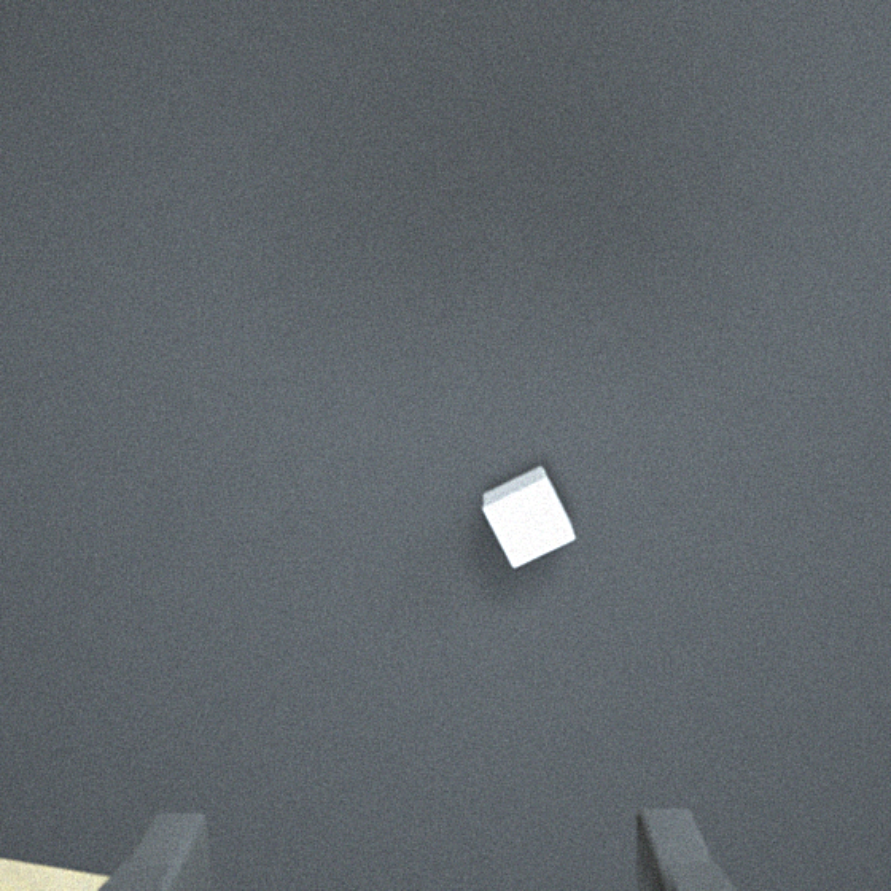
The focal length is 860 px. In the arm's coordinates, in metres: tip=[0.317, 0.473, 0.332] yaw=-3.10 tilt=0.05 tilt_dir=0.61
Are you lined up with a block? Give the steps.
Block: pixel (527, 517)
Where the gripper would land: (474, 460)
Gap right in the image: about 0.027 m
Gap up in the image: about -0.023 m
Image right, in the arm's axes = (cos(yaw), sin(yaw)) = (cos(-3.10), sin(-3.10)) = (-0.999, -0.042)
Image up, in the arm's axes = (-sin(yaw), cos(yaw)) = (0.042, -0.999)
Move = gap right * image right + gap up * image up = 0.027 * (-0.999, -0.042) + (-0.023) * (0.042, -0.999) = (-0.028, 0.022) m
New position = tip + move = (0.317, 0.473) + (-0.028, 0.022) = (0.289, 0.495) m
Length of the move = sqrt((-0.028)^2 + 0.022^2) = 0.036 m
Lined up (within 0.02 m)? 0.036 >= 0.02, so no
